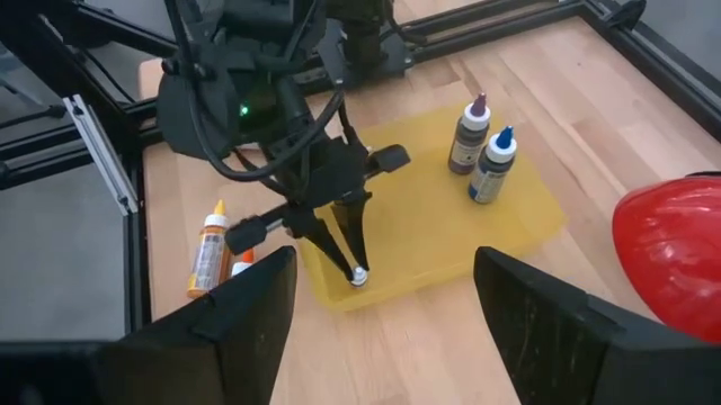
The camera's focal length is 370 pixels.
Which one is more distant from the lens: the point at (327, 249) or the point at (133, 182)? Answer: The point at (133, 182).
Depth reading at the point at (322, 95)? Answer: I'd estimate 0.545 m.
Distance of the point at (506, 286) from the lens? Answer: Around 0.090 m.
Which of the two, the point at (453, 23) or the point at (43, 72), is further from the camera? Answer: The point at (453, 23) is further.
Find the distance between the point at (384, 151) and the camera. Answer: Close to 0.340 m.
